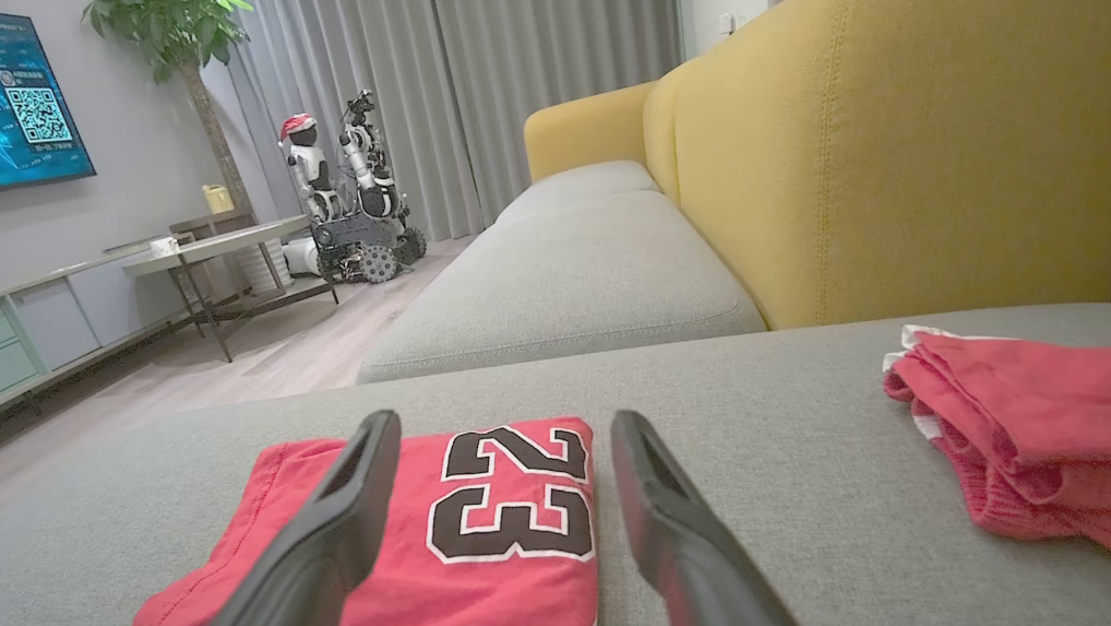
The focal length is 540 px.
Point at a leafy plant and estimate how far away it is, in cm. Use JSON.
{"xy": [170, 7], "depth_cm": 273.8}
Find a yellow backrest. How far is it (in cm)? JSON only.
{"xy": [897, 156], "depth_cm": 49.2}
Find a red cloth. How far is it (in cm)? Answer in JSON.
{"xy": [1067, 422], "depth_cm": 19.7}
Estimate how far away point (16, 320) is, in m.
1.904
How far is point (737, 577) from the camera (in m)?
0.072
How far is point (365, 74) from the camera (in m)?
3.520
